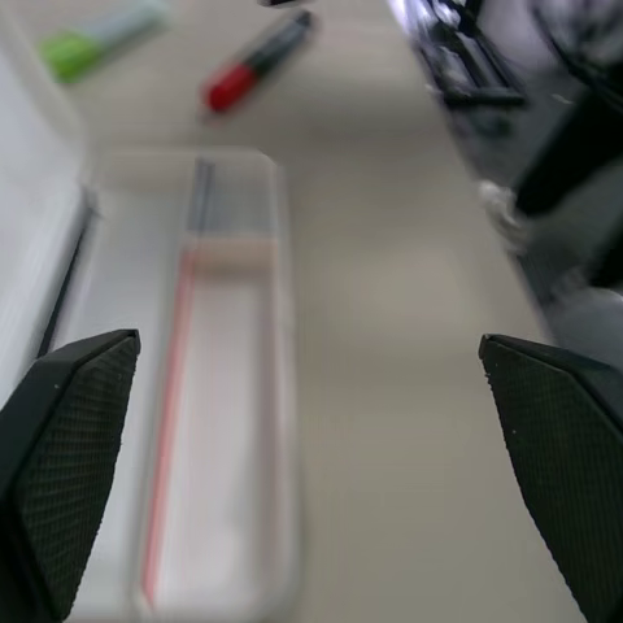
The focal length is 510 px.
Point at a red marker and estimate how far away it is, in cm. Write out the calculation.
Location: (258, 61)
Endpoints: (248, 49), (270, 73)
Span in pixels = √((270 - 248)² + (73 - 49)²) = 33 px
True span ≈ 2.0 cm
Depth = focal length · true span / span in pixels = 510 · 2.0 / 33 = 30.9 cm
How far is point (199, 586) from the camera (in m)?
0.138
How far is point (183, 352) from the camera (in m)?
0.188
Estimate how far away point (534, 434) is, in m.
0.082
